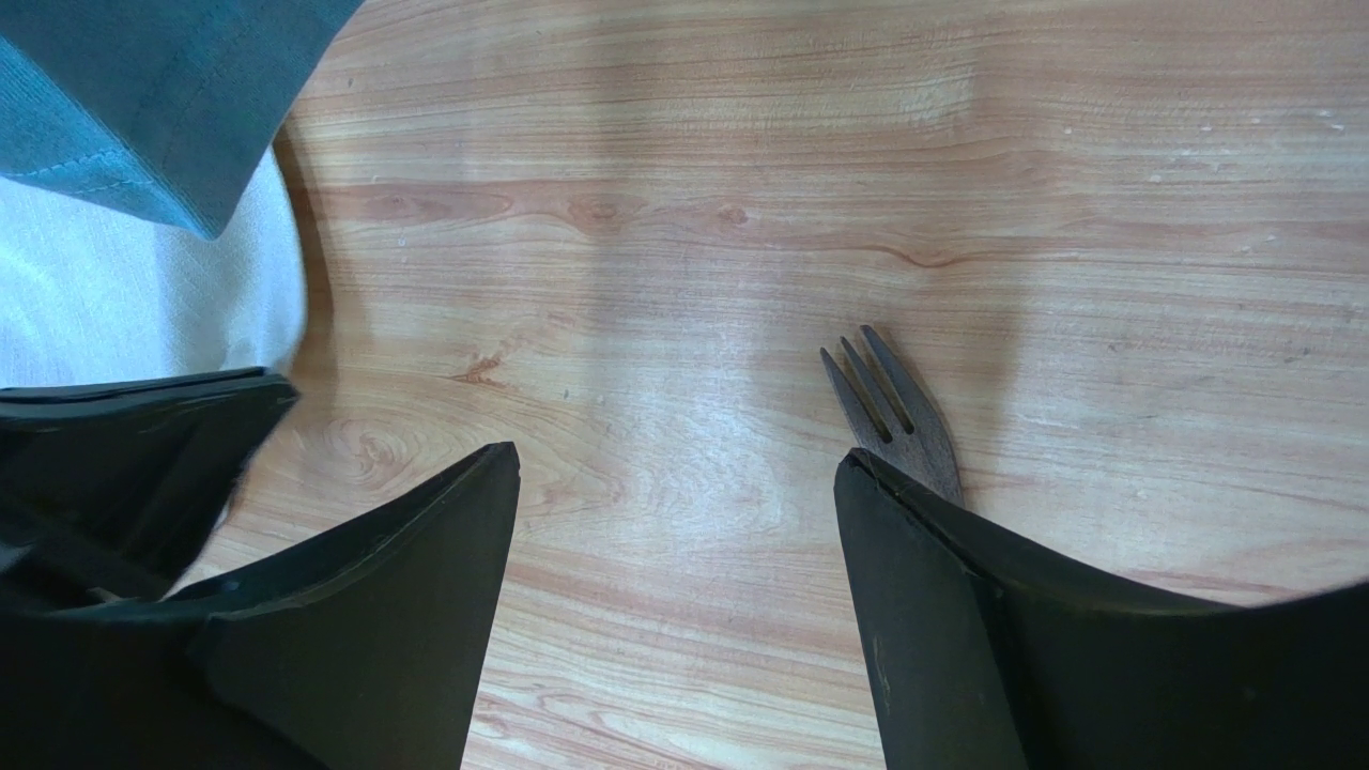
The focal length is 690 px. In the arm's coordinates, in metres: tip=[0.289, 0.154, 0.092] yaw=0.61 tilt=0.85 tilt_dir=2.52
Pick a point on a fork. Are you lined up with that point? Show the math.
Fork: at (905, 440)
Going straight down, the gripper lands at: (764, 413)
Offset right in the picture: about 0.043 m
Offset up in the picture: about -0.006 m
Picture right, in the arm's axes = (cos(yaw), sin(yaw)) = (cos(0.61), sin(0.61)) = (0.820, 0.573)
Picture up, in the arm's axes = (-sin(yaw), cos(yaw)) = (-0.573, 0.820)
Move = offset right * picture right + offset up * picture up = 0.043 * (0.820, 0.573) + (-0.006) * (-0.573, 0.820) = (0.039, 0.020) m
New position = tip + move = (0.289, 0.154) + (0.039, 0.020) = (0.328, 0.174) m
Length of the move = sqrt(0.039^2 + 0.020^2) = 0.044 m
Lined up (within 0.02 m)? 0.044 >= 0.02, so no
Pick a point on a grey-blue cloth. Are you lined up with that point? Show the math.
Grey-blue cloth: at (150, 83)
Going straight down, the gripper lands at: (764, 413)
Offset right in the picture: about -0.090 m
Offset up in the picture: about 0.077 m
Picture right, in the arm's axes = (cos(yaw), sin(yaw)) = (cos(0.61), sin(0.61)) = (0.820, 0.573)
Picture up, in the arm's axes = (-sin(yaw), cos(yaw)) = (-0.573, 0.820)
Move = offset right * picture right + offset up * picture up = -0.090 * (0.820, 0.573) + 0.077 * (-0.573, 0.820) = (-0.118, 0.012) m
New position = tip + move = (0.289, 0.154) + (-0.118, 0.012) = (0.171, 0.166) m
Length of the move = sqrt((-0.118)^2 + 0.012^2) = 0.119 m
Lined up (within 0.02 m)? 0.119 >= 0.02, so no
